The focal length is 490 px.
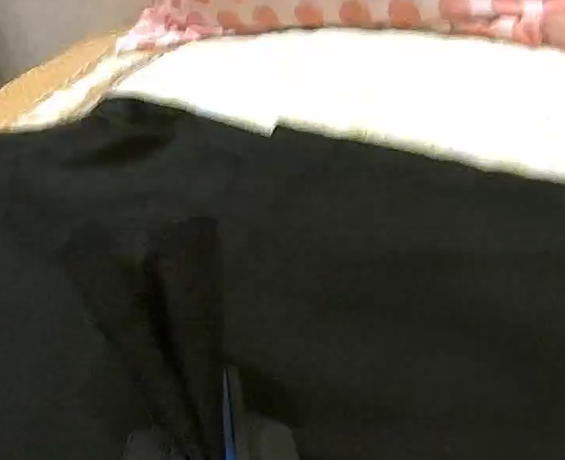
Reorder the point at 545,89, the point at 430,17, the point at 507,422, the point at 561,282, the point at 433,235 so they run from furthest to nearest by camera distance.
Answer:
the point at 430,17 > the point at 545,89 > the point at 433,235 > the point at 561,282 > the point at 507,422

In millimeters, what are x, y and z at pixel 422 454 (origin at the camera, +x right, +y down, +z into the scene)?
(38, 57, 114)

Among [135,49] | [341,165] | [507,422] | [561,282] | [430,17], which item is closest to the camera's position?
[507,422]

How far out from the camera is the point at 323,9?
1.326 ft

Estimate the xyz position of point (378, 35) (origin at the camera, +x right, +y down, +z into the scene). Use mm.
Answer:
(85, -164, 384)

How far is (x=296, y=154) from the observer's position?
223mm

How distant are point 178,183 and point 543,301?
0.546ft

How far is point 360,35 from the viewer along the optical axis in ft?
1.273

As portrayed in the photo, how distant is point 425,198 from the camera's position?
187 millimetres

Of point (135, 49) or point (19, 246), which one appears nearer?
point (19, 246)

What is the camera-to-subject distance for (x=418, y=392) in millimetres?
129

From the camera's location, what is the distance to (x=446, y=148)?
235 millimetres

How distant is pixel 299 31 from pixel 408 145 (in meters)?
0.240

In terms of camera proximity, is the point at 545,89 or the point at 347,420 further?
the point at 545,89

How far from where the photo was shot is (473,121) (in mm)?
252

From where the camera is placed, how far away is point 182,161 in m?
0.241

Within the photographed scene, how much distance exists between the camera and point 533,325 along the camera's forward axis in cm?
13.8

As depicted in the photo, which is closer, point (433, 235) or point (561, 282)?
point (561, 282)

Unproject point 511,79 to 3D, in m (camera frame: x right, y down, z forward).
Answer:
(0.154, -0.099, 0.287)

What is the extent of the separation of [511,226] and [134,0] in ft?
2.143

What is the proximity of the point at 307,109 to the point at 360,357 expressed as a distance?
189mm

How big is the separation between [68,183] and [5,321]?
0.297 feet
